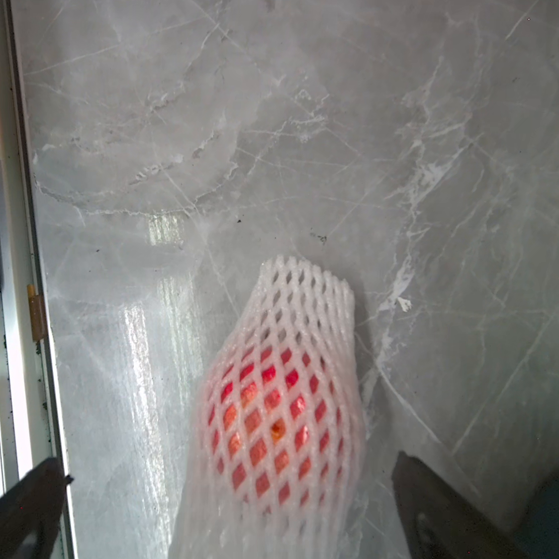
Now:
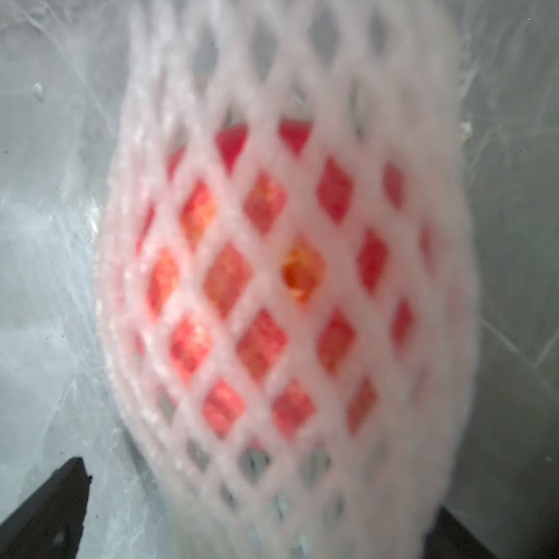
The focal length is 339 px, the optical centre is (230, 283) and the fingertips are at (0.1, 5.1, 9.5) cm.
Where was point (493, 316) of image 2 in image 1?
[424, 416]
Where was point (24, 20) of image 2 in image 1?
[182, 210]
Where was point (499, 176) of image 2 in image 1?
[426, 332]
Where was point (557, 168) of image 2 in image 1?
[460, 334]
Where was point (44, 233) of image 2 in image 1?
[166, 317]
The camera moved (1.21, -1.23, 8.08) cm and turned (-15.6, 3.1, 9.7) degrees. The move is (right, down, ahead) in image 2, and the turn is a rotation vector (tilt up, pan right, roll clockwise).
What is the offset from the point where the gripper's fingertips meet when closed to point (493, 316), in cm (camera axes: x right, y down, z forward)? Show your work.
Same point in image 1: (424, 416)
Lens distortion: small
With the camera's turn undone = (424, 416) rotated by (15.6, -3.1, -9.7) degrees = (402, 286)
Disparity in x = 402 - 493 = -91 px
Pixels from centre = 402 - 230 = 172 px
Depth = (focal length × move right - pixels from centre × move ahead) / disparity = (339 × 1.21 - 172 × 8.08) / (-91) = (410.19 - 1389.76) / (-91) = -979.57 / (-91) = 10.8 cm
Right of the camera = (x - centre x) × depth / focal length = (493 - 230) × 10.8 / 339 = 8.4 cm
Down from the camera = (y - centre y) × depth / focal length = (316 - 283) × 10.8 / 339 = 1.1 cm
Offset = (right, down, depth) - fingertips = (8.4, 1.1, 10.8) - (0.1, 5.1, 9.5) = (8.3, -4.0, 1.3) cm
Between the fingers? no
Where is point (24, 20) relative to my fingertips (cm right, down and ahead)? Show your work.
Same point in image 1: (182, 210)
Lens distortion: small
With the camera's turn undone = (182, 210) rotated by (15.6, -3.1, -9.7) degrees = (136, 116)
Disparity in x = 136 - 24 = 112 px
Pixels from centre = 136 - 230 = -94 px
Depth = (focal length × move right - pixels from centre × move ahead) / disparity = (339 × 1.21 - (-94) × 8.08) / 112 = (410.19 - (-759.52)) / 112 = 1169.71 / 112 = 10.4 cm
Right of the camera ≈ -6.3 cm
Down from the camera ≈ -7.5 cm
Offset = (right, down, depth) - fingertips = (-6.3, -7.5, 10.4) - (0.1, 5.1, 9.5) = (-6.4, -12.6, 0.9) cm
Between the fingers? no
